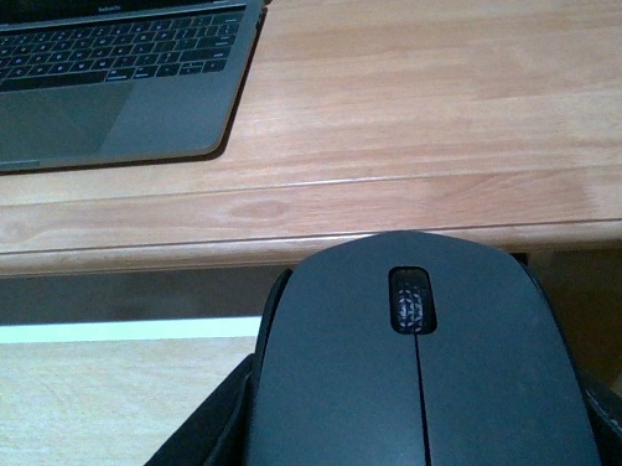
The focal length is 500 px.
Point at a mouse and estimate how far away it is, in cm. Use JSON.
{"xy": [418, 415], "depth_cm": 7.5}
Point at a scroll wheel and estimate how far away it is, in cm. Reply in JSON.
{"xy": [413, 312], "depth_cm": 8.8}
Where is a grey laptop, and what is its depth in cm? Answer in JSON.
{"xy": [102, 61], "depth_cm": 40.6}
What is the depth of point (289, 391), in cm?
8.0
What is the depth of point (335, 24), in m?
0.412
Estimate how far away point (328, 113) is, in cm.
34.1
